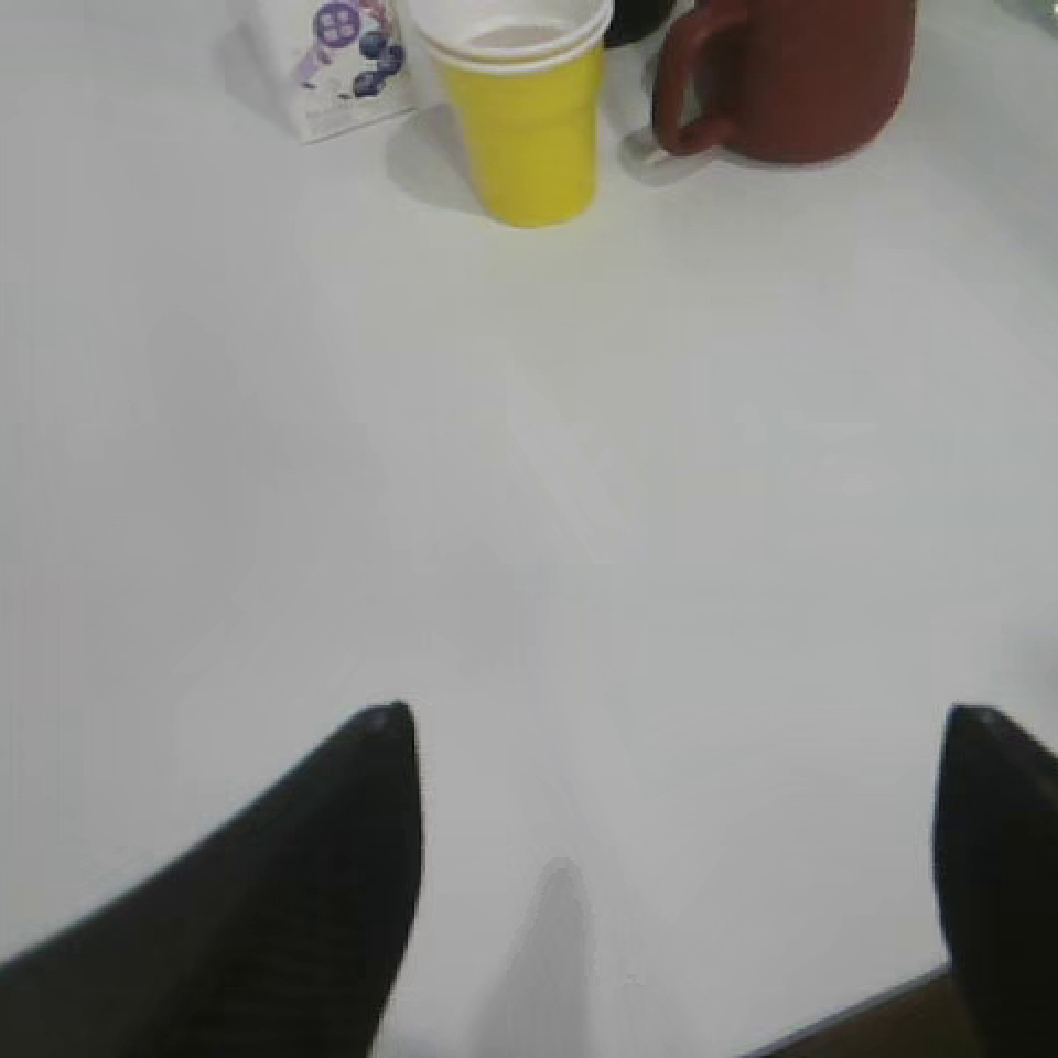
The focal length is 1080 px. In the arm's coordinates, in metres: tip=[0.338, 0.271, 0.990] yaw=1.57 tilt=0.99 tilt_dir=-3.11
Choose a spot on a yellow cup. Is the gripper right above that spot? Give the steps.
Yellow cup: pixel (527, 111)
Spot straight below the gripper: (691, 1038)
Gap right in the picture ≈ -0.054 m
Gap up in the picture ≈ 0.285 m
Picture right, in the arm's axes = (cos(yaw), sin(yaw)) = (cos(1.57), sin(1.57)) = (0.001, 1.000)
Picture up, in the arm's axes = (-sin(yaw), cos(yaw)) = (-1.000, 0.001)
Move = gap right × picture right + gap up × picture up = -0.054 × (0.001, 1.000) + 0.285 × (-1.000, 0.001) = (-0.285, -0.054) m
Target = tip + move = (0.338, 0.271) + (-0.285, -0.054) = (0.053, 0.217) m
Length of the move = √((-0.285)² + (-0.054)²) = 0.290 m
Lined up (within 0.02 m)? 0.290 ≥ 0.02, so no
